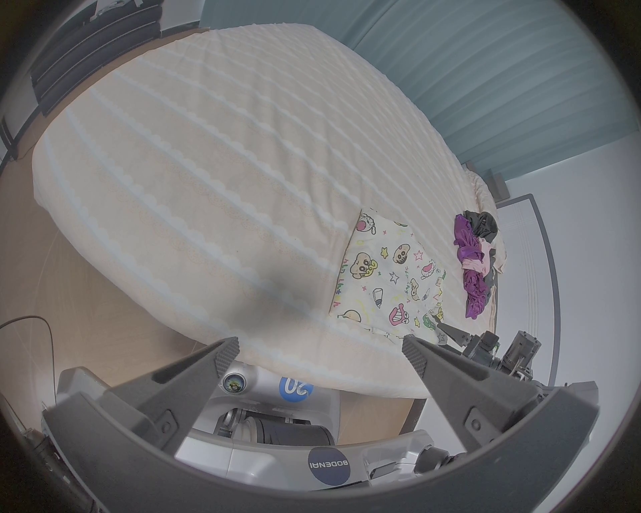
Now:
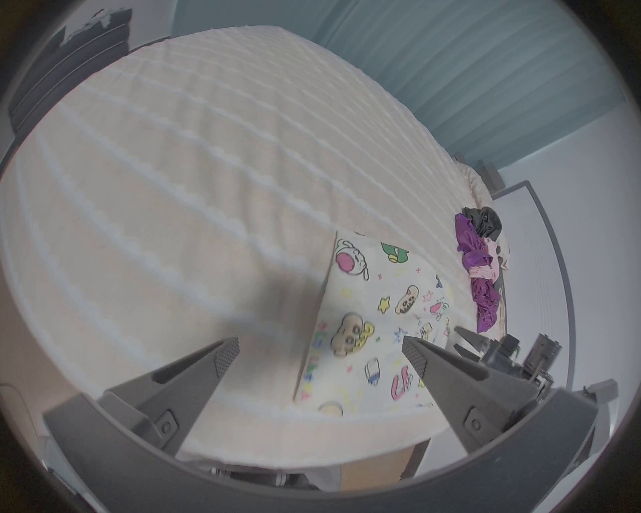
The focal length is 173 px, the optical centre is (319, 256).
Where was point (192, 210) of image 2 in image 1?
[276, 181]
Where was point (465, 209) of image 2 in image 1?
[466, 212]
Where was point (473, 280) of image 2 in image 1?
[465, 271]
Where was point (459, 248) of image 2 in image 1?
[455, 243]
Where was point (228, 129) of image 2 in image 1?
[293, 128]
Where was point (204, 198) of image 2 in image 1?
[283, 175]
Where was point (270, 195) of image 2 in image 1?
[324, 180]
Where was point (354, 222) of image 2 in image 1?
[375, 206]
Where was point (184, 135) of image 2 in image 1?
[262, 127]
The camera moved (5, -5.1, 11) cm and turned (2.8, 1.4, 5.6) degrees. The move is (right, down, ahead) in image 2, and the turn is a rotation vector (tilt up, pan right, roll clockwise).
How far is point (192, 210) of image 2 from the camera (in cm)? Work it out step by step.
Same point in image 1: (276, 181)
Lens distortion: too large to triangulate
Depth ≈ 15.7 cm
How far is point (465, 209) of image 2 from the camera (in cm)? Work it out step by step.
Same point in image 1: (466, 212)
Lens distortion: too large to triangulate
Depth ≈ 60.8 cm
